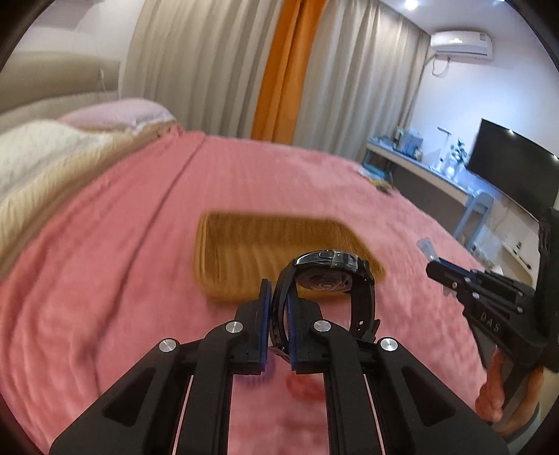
3D dist the wicker basket @ <280, 256> to the black watch @ <332, 277> (inches): 10.5
3D dist the spot at pixel <196, 322> to the spot at pixel <249, 218> (inches): 8.1
3D dist the spot at pixel <129, 308> to the spot at pixel <434, 228> (inches): 39.9
3D dist the spot at pixel <189, 162> to the spot at pixel <140, 116> (inches): 13.7
the wicker basket @ <280, 256> compared to the black watch @ <332, 277>, nearer: black watch
the spot at pixel <249, 218> range from camera (inches): 15.2
